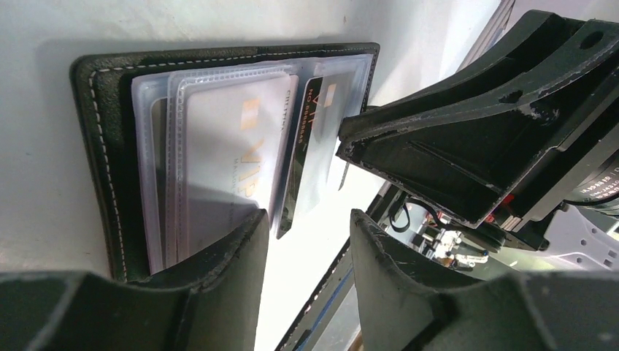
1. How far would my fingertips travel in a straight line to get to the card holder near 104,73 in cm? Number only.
9.9
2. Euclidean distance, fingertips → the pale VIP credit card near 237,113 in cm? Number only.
6.3
